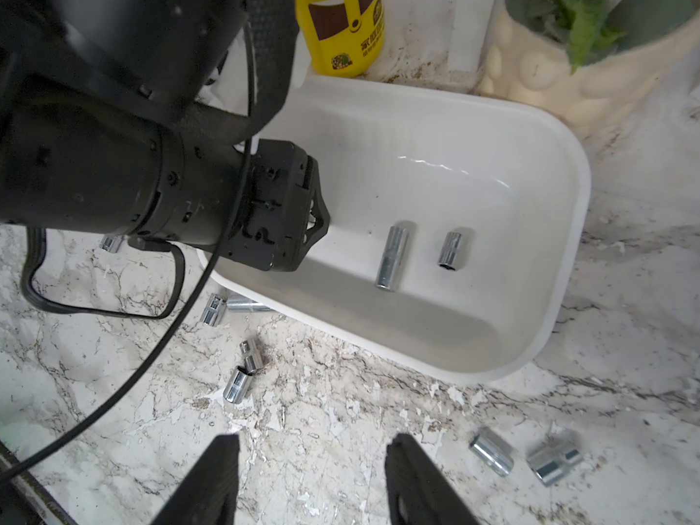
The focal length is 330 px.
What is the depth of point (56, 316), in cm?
37.3
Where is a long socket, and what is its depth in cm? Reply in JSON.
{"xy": [392, 256], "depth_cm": 25.6}
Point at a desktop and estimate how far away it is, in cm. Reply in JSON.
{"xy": [643, 359], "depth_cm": 21.1}
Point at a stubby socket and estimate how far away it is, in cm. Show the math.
Location: (451, 252)
Edge pixels: (446, 269), (456, 230)
Apparent size = sqrt((456 - 446)^2 + (269 - 230)^2) = 40 px
Real size: about 2.8 cm
Depth = focal length * real size / apparent size = 330 * 2.8 / 40 = 23.1 cm
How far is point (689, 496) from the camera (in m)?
0.19
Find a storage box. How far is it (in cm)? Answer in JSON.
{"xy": [578, 207], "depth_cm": 18.0}
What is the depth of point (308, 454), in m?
0.26
